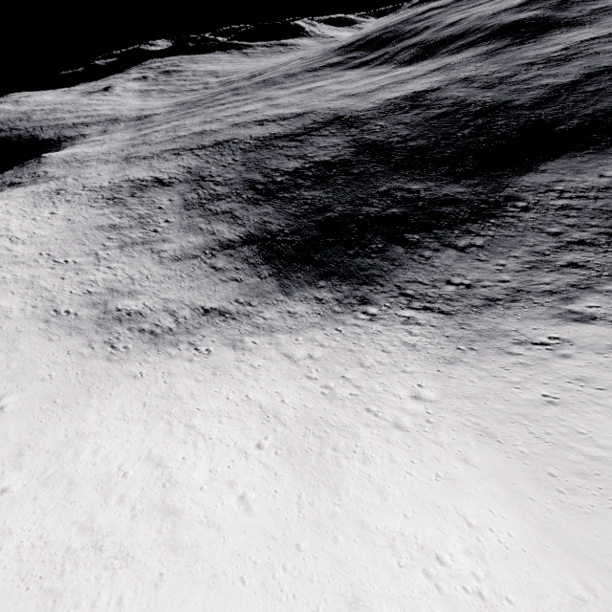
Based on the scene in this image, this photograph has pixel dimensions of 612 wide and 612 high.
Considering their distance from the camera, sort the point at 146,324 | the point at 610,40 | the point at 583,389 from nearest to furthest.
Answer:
the point at 583,389 → the point at 146,324 → the point at 610,40

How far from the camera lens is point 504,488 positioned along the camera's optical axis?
14.1m

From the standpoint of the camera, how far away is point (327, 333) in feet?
99.0

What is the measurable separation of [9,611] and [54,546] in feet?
7.91

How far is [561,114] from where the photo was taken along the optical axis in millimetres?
45188

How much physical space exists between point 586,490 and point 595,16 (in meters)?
115

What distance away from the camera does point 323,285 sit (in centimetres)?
3681

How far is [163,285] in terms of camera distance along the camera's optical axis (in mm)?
37438

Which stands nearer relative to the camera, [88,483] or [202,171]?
[88,483]

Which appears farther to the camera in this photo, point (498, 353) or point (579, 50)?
point (579, 50)

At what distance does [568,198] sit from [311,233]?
99.0 ft

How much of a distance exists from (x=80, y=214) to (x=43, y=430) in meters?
42.8

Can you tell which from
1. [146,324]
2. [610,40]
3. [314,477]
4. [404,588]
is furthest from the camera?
[610,40]

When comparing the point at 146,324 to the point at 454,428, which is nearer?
the point at 454,428

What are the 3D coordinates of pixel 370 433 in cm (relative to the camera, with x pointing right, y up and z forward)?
(390, -770, 1847)

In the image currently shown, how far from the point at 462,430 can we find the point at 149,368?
83.0 feet

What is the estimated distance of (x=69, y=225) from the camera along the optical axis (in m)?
47.8

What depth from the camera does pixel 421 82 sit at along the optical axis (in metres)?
76.3

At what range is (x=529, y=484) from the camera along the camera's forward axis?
46.4ft

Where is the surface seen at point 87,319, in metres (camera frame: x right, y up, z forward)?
(-22.89, -1.45, 32.06)

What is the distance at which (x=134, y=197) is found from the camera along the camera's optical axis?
56.2 m

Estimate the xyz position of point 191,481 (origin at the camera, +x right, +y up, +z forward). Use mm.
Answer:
(-6156, -9453, 16484)

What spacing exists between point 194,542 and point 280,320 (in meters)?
22.0
